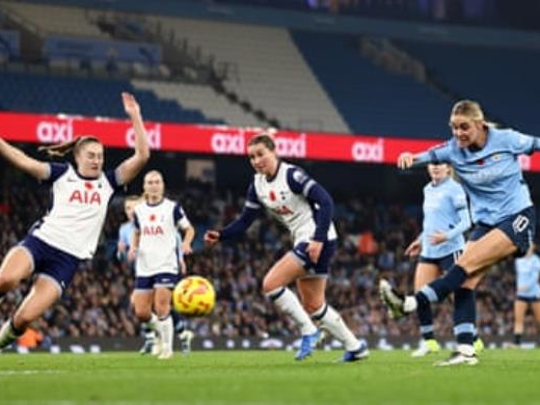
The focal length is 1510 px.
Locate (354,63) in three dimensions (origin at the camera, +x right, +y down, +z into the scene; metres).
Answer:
(2.67, -4.37, 47.57)

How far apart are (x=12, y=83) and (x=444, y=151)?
23313 mm

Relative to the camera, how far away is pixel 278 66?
4519cm

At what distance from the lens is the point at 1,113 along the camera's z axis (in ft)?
103

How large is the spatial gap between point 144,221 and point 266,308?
1380 cm

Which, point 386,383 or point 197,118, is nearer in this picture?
point 386,383

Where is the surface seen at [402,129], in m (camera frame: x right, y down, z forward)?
(3.75, -2.07, 42.73)

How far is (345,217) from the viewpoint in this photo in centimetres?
4094

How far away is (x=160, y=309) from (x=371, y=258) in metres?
19.8

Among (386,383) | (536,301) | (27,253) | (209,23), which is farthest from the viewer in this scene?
(209,23)

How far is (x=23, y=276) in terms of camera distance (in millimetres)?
14547

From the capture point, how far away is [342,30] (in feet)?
161

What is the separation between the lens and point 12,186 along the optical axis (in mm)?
34574

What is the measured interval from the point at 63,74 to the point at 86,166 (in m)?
23.9

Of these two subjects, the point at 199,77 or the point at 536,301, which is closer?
the point at 536,301

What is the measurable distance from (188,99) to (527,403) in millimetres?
30960

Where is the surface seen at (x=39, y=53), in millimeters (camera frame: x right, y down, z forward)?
(-6007, -3892, 39386)

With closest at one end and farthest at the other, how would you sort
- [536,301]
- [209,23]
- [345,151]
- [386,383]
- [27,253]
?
1. [386,383]
2. [27,253]
3. [536,301]
4. [345,151]
5. [209,23]

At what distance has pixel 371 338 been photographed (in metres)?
35.1

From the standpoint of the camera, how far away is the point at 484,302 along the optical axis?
130ft

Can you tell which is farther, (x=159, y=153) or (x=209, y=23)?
(x=209, y=23)

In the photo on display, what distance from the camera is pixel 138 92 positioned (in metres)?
39.2

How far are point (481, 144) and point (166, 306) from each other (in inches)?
270
